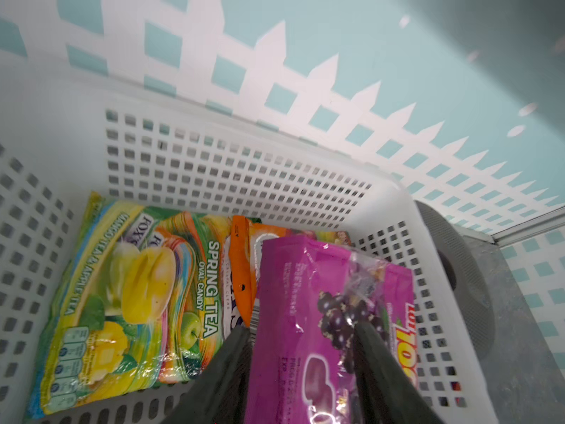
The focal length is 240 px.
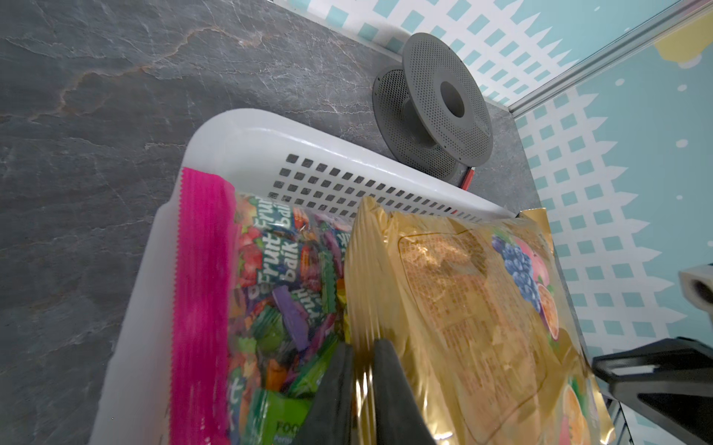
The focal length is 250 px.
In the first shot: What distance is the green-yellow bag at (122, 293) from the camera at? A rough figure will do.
176 mm or so.
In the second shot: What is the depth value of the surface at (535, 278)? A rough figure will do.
Looks like 186 mm.
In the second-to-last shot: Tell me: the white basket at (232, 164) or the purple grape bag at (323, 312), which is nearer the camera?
The purple grape bag is closest.
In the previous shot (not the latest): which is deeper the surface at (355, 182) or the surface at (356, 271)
The surface at (355, 182) sits farther back.
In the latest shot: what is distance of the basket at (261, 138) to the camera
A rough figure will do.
About 143 mm.
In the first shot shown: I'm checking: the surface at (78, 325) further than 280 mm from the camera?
no
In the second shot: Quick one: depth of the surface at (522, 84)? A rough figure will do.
About 649 mm.
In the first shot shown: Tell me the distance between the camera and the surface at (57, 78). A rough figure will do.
Approximately 149 mm.
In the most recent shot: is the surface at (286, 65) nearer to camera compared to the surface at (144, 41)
no
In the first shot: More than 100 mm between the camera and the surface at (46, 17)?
yes
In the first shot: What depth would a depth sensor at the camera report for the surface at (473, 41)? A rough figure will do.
224 mm, roughly.
